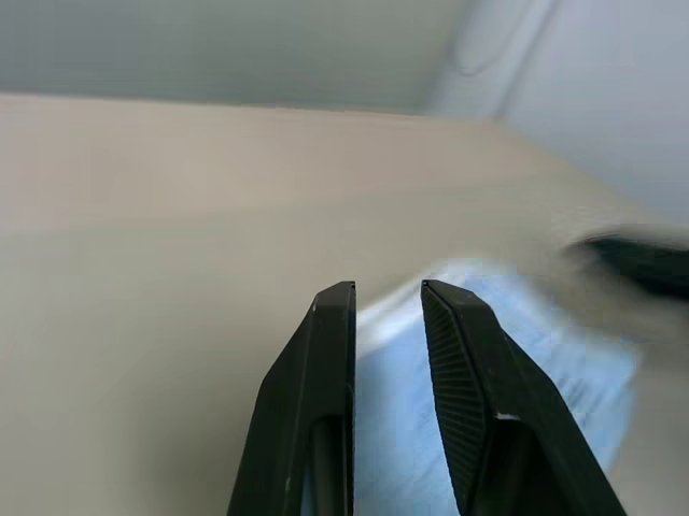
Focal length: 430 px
point [276, 386] further than 10 centimetres from cam
Yes or no?
No
Which one is farther, camera-wise: point [545, 39] or point [347, 357]? Tell me briefly.
Seen from the camera, of point [545, 39] and point [347, 357] the further one is point [545, 39].
Is point [434, 67] further back in the scene than point [435, 383]? Yes or no?
Yes
Estimate depth: point [343, 356]. Give it in centimetres. Tell me briefly.
The camera sees point [343, 356] at a depth of 6.7 centimetres.
Camera-to-point [477, 356] range, in centimetres? Tell me briefly.
Point [477, 356] appears at a camera distance of 6.7 centimetres.
Estimate the distance that separates point [347, 357] and point [477, 356]. Give it in centimetres. Tell me briefly.
Point [347, 357] and point [477, 356] sit about 2.1 centimetres from each other.
